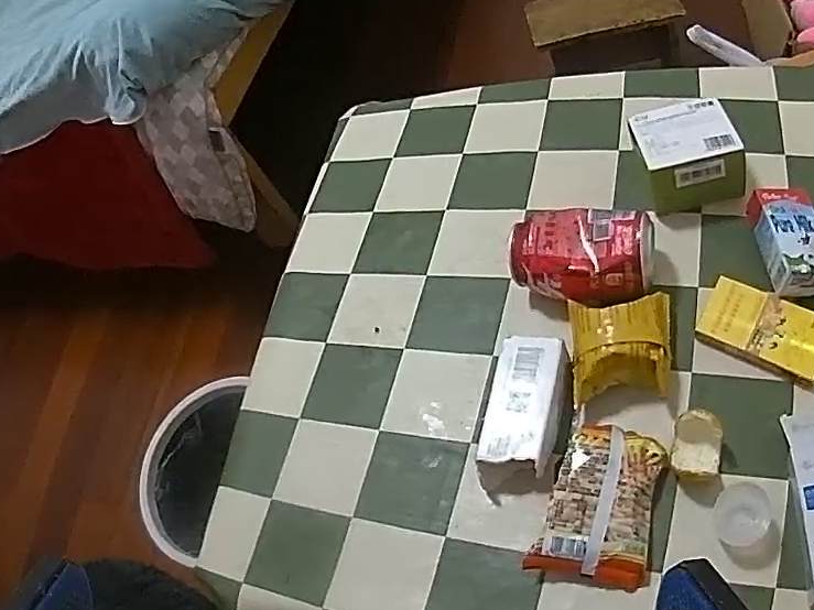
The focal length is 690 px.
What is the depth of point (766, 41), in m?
0.98
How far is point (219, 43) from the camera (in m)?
0.97
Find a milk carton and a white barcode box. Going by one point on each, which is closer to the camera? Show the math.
Milk carton: at (799, 241), depth ~ 43.2 cm
White barcode box: at (523, 399), depth ~ 47.7 cm
Compare the depths: 43.2 < 47.7
Closer to the camera: milk carton
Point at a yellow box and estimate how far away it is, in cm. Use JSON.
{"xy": [766, 329], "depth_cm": 44.1}
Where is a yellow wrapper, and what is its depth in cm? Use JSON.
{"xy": [622, 344], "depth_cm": 45.1}
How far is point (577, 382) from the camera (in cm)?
47.5
